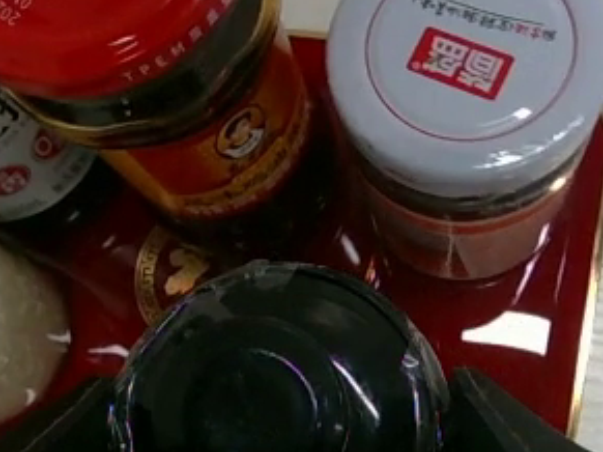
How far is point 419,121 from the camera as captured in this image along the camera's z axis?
173mm

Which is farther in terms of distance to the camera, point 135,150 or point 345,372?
point 135,150

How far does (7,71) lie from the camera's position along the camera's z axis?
150 mm

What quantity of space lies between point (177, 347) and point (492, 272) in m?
0.134

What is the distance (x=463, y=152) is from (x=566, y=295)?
96mm

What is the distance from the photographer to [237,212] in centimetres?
22.8

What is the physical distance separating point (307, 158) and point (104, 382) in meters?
0.115

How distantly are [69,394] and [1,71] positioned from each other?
6.1cm

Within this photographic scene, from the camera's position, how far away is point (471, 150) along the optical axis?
169 millimetres

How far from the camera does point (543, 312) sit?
248mm

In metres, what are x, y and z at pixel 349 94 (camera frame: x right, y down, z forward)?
(0.010, -0.028, 0.177)

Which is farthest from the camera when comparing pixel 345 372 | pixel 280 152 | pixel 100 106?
pixel 280 152

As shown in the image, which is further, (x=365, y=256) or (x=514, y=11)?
(x=365, y=256)

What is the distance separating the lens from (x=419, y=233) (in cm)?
21.1

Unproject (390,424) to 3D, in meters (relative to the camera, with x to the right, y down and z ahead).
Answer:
(0.014, 0.031, 0.127)

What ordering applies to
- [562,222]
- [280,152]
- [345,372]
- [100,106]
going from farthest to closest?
[562,222] → [280,152] → [100,106] → [345,372]

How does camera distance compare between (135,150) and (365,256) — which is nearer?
(135,150)

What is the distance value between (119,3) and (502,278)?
0.154m

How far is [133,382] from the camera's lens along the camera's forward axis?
0.451 ft

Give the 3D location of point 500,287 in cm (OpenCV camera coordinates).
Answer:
(6.2, 1.9, 25.4)

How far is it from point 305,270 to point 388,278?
125 millimetres

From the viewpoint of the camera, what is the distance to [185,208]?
22.1cm

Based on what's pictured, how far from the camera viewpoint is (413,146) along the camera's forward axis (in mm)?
172
